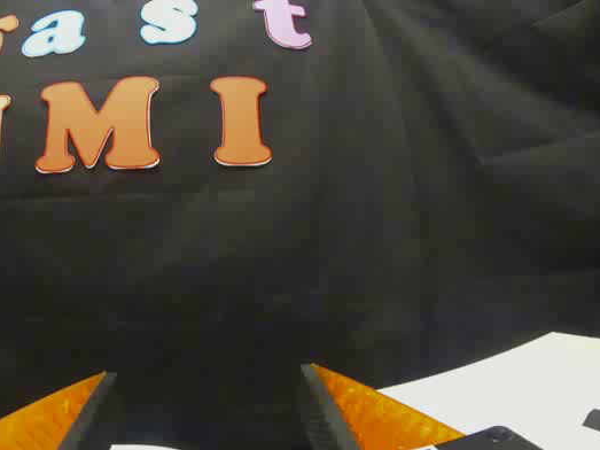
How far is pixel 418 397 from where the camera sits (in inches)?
20.64

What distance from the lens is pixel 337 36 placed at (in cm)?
132.5

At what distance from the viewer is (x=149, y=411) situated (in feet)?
3.522

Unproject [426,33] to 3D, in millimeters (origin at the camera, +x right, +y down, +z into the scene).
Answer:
(552, -833, 1206)

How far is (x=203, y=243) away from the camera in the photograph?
3.736 ft

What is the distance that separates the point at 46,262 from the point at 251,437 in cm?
104.4

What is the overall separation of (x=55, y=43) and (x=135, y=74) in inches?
15.54

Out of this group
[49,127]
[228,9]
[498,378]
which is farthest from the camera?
[228,9]

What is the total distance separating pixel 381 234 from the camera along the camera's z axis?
50.87 inches

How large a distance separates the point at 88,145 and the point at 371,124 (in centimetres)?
99.7

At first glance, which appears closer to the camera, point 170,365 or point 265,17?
point 170,365

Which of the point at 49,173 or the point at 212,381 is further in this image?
the point at 212,381

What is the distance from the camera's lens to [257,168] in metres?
1.199

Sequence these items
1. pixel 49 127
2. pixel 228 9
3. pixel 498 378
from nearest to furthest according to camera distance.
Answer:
pixel 498 378
pixel 49 127
pixel 228 9

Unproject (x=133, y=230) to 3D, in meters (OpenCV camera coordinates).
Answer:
(-0.519, 0.020, 1.078)

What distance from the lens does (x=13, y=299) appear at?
0.962 m

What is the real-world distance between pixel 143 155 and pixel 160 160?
0.056m

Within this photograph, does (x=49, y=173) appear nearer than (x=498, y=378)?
No

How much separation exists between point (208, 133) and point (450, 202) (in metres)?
0.878

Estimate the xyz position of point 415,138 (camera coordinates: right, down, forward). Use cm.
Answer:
(45.5, -36.5, 132.4)

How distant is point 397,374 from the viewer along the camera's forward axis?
4.218 ft

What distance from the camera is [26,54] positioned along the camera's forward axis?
96.5 cm

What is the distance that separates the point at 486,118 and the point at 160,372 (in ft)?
4.756
